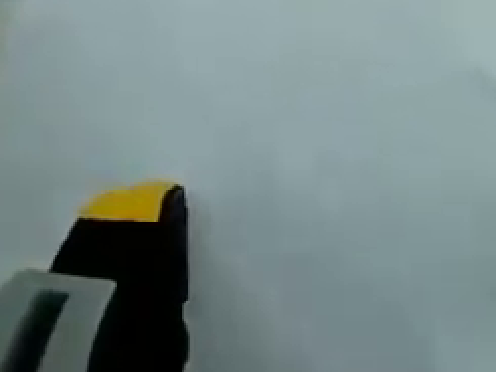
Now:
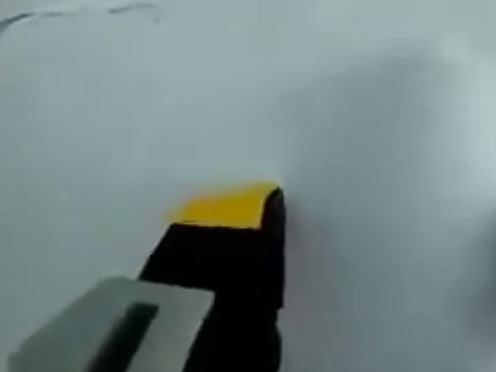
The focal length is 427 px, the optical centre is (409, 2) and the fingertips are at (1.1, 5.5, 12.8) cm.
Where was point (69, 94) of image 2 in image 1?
[92, 62]
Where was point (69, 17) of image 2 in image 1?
out of view
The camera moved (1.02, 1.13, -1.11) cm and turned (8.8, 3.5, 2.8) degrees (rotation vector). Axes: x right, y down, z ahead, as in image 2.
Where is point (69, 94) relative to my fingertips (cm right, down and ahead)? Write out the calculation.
In image 1: (92, 62)
Lens distortion: too large to triangulate
Depth by eye ≈ 15.1 cm
Right of the camera ≈ -16.1 cm
Down from the camera ≈ 4.4 cm
Offset = (right, down, depth) - fingertips = (-16.1, 4.4, 15.1) - (1.1, 5.5, 12.8) = (-17.2, -1.1, 2.3) cm
Would closing now pinch that exact spot? no
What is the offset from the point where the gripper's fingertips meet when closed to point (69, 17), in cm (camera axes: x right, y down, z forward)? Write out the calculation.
In image 1: out of view, so can't triangulate
Depth by eye ≈ 20.5 cm
Right of the camera ≈ -21.3 cm
Down from the camera ≈ 0.9 cm
Offset = (right, down, depth) - fingertips = (-21.3, 0.9, 20.5) - (1.1, 5.5, 12.8) = (-22.4, -4.6, 7.7) cm
Would closing now pinch that exact spot? no
